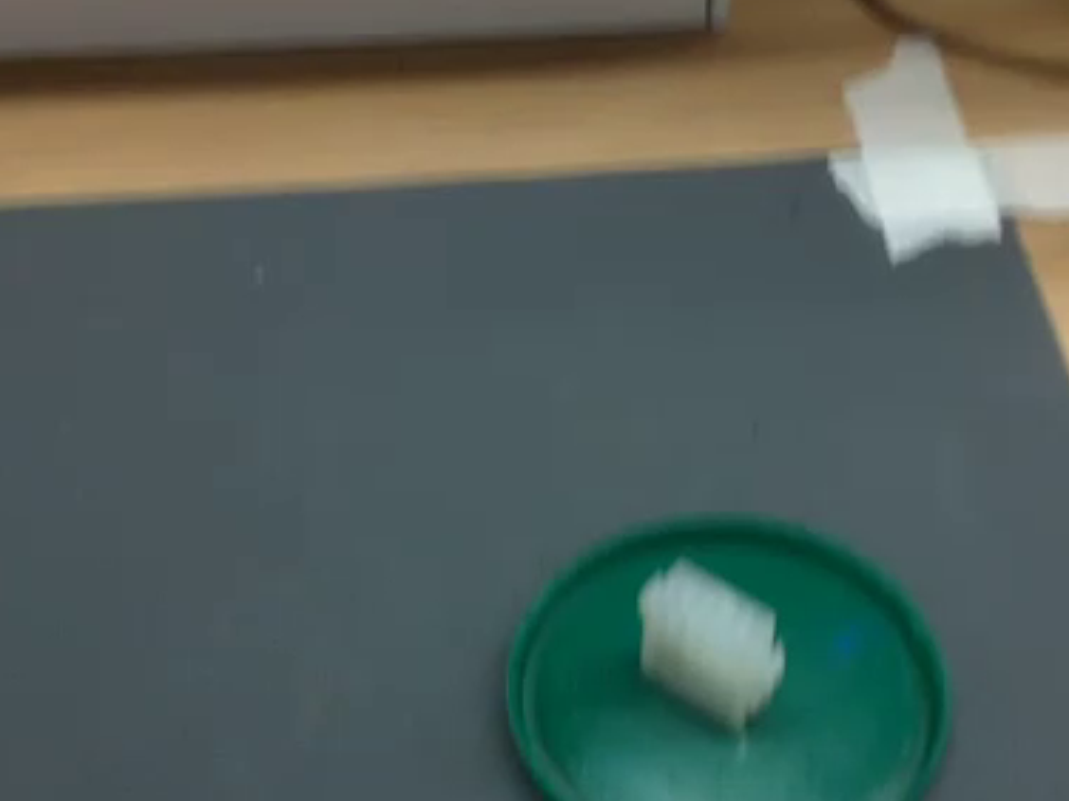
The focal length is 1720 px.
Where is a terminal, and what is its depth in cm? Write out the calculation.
Pixel: (712, 640)
Opposite edges: (637, 602), (776, 685)
Size in pixels = sqrt((776 - 637)^2 + (685 - 602)^2) = 162 px
Real size ≈ 3.2 cm
Depth = focal length * real size / size in pixels = 1720 * 3.2 / 162 = 34.0 cm
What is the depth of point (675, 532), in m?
0.373
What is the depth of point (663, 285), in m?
0.439
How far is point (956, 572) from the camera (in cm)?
36.9
